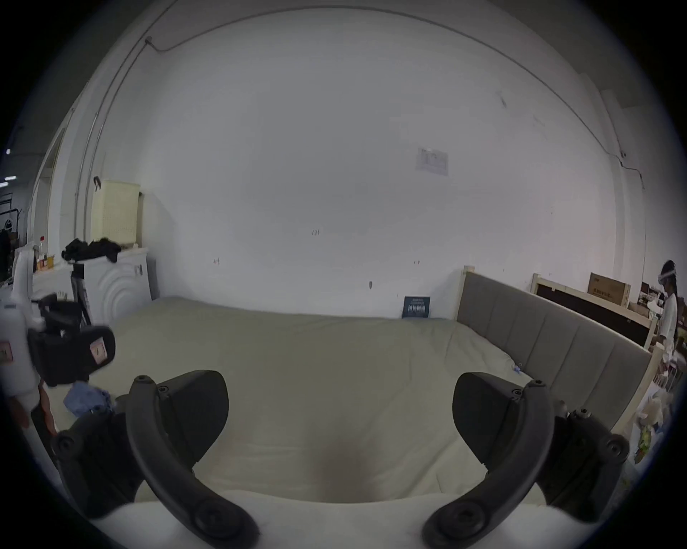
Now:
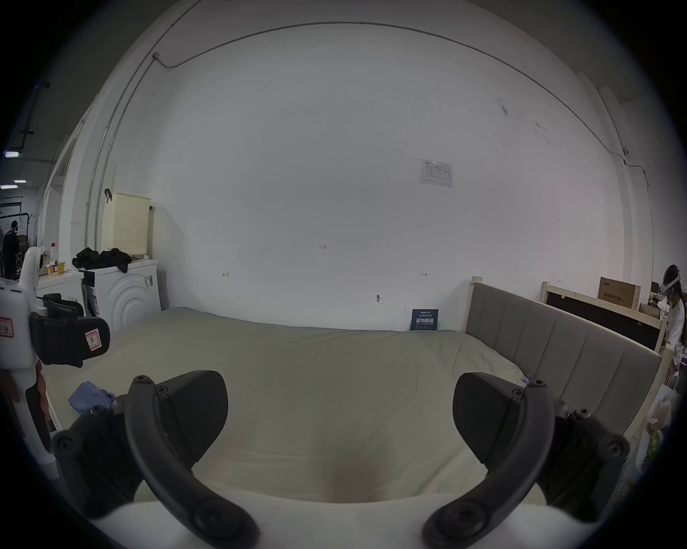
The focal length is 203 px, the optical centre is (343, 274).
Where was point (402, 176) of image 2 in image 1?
[397, 163]
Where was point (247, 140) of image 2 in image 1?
[239, 124]
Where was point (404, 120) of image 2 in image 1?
[401, 108]
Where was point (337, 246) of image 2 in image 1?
[330, 232]
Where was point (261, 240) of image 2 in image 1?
[253, 225]
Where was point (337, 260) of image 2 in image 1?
[330, 247]
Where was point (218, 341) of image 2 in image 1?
[210, 330]
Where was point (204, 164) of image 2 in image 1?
[194, 149]
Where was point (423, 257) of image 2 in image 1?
[416, 245]
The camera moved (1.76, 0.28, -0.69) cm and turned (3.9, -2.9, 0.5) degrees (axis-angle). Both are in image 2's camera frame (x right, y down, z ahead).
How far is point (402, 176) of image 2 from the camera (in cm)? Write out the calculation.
Same point in image 1: (397, 163)
Lens distortion: too large to triangulate
Depth ≈ 107.0 cm
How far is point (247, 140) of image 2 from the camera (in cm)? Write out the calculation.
Same point in image 1: (239, 124)
Lens distortion: too large to triangulate
Depth ≈ 105.4 cm
